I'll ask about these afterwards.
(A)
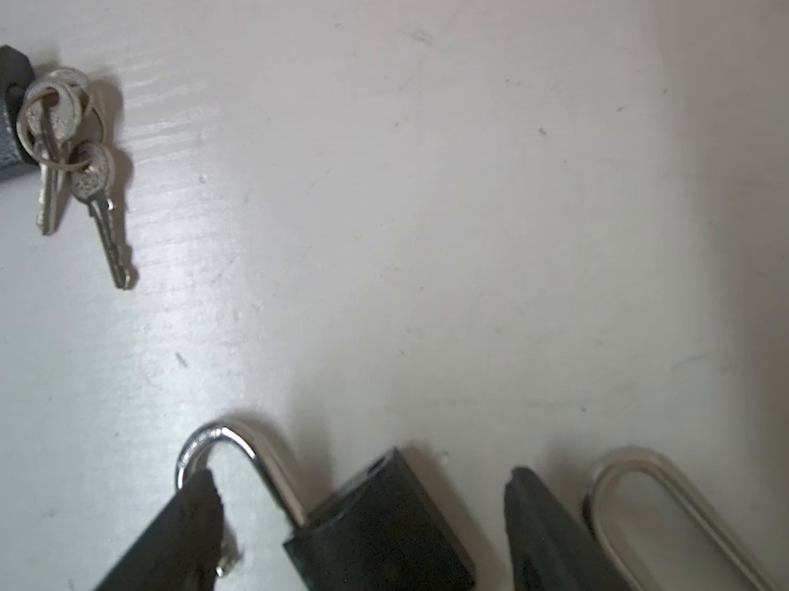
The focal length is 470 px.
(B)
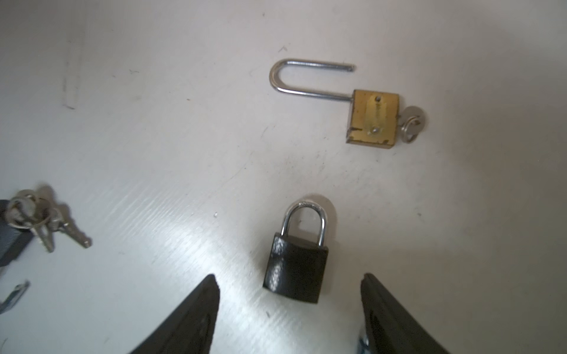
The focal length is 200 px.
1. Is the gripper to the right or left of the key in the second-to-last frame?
right
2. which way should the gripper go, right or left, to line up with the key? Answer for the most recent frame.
left
